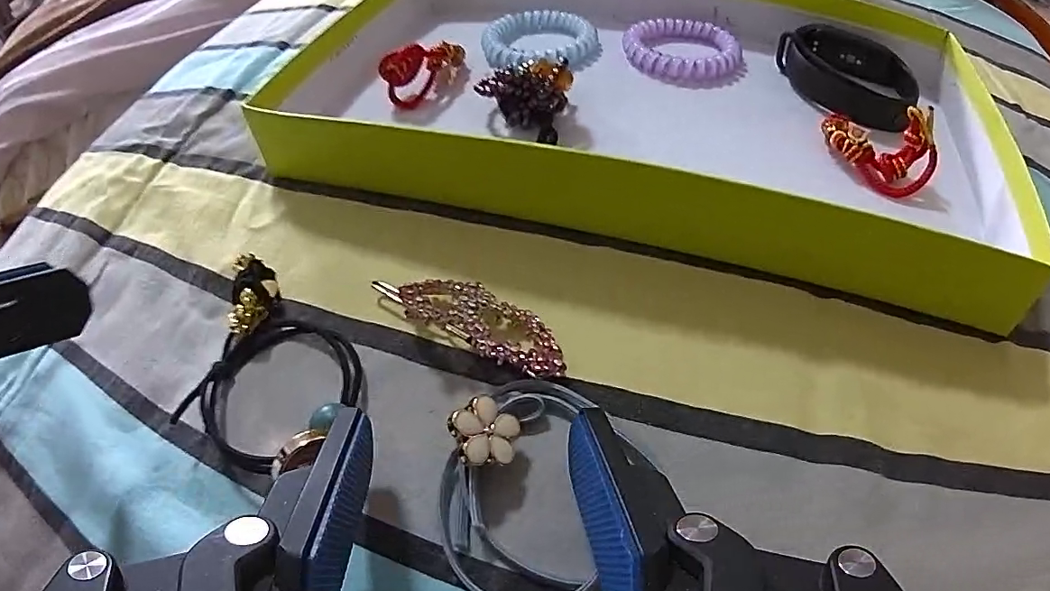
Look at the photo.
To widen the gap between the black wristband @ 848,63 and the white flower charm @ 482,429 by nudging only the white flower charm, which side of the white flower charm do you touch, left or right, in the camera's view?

Right

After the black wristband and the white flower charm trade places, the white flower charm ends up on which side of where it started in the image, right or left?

Right

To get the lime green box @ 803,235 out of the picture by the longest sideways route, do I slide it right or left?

Left

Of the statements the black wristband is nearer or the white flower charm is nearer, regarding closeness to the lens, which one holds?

The white flower charm is nearer

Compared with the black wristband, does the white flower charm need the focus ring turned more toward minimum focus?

Yes

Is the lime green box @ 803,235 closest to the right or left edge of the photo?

Right

